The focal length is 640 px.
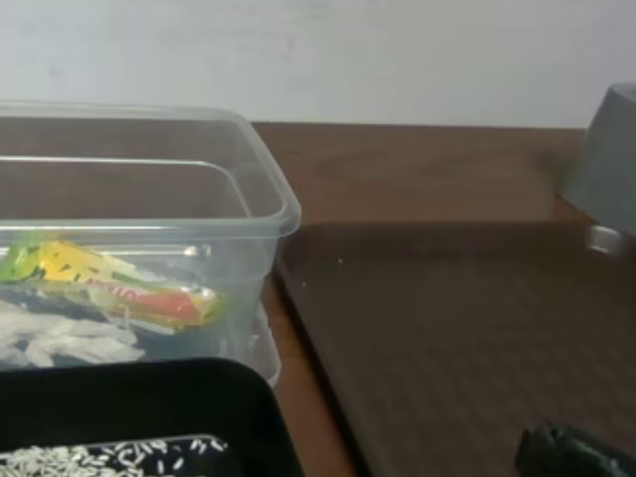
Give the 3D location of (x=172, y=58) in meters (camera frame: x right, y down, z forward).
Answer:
(-0.133, -0.164, 0.566)

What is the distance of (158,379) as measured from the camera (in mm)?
272

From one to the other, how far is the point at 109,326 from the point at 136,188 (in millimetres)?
110

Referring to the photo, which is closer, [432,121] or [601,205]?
[601,205]

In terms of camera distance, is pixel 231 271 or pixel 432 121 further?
pixel 432 121

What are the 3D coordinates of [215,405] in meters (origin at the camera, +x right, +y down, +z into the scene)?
(-0.047, 0.075, 0.285)

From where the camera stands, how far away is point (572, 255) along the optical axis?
1.688 ft

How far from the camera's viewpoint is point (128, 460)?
27.1cm

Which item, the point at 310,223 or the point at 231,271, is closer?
the point at 231,271

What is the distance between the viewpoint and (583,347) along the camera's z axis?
16.42 inches

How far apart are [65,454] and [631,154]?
49.4cm

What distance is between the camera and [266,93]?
0.62 metres

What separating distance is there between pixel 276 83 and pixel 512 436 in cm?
39.6

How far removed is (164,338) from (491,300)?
0.766 feet

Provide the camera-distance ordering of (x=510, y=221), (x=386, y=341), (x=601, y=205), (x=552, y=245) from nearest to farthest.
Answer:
(x=386, y=341), (x=552, y=245), (x=510, y=221), (x=601, y=205)

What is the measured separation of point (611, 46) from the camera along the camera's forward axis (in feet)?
2.41

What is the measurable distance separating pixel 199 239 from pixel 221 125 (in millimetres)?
119

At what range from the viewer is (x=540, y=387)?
377 mm

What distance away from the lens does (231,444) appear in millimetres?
290

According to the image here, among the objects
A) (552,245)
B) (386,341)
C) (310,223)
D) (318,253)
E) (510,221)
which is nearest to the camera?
(386,341)

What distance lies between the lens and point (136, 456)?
274mm

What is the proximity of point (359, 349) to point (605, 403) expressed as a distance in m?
0.14

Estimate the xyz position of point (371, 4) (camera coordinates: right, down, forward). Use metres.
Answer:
(0.047, -0.218, 0.611)
